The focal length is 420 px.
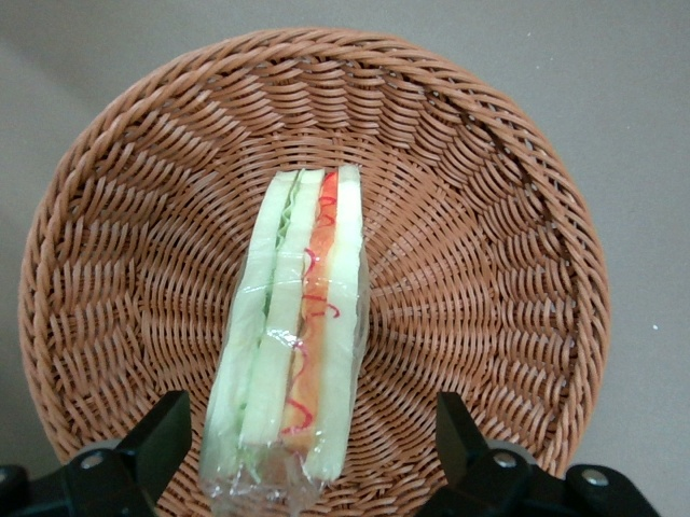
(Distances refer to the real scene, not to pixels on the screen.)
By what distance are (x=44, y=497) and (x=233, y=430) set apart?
0.169 ft

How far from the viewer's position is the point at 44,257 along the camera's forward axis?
0.669ft

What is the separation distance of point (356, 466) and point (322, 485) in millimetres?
133

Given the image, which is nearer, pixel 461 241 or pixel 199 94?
pixel 199 94

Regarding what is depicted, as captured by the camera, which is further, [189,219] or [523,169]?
[189,219]

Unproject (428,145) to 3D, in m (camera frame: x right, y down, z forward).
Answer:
(0.043, -0.064, 0.225)

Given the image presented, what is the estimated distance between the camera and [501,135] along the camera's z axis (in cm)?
19.2

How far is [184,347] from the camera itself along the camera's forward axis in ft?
0.826

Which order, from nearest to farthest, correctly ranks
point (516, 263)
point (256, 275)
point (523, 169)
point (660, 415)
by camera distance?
point (256, 275) → point (523, 169) → point (516, 263) → point (660, 415)

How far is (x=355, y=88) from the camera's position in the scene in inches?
8.23

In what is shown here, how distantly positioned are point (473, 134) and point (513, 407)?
0.493 ft

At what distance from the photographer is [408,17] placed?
241 mm

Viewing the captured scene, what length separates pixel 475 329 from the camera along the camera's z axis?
24.8 cm

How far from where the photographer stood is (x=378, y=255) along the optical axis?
0.791ft

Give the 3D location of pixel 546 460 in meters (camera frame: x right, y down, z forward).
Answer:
(0.102, 0.101, 0.213)

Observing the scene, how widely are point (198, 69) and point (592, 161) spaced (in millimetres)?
224

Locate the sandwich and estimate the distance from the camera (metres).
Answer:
(298,333), 0.157 metres

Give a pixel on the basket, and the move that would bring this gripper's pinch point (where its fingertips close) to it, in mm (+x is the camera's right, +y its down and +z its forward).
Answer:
[486,217], offset (90, -79, 72)

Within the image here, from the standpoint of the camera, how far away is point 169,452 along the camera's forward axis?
0.430 feet
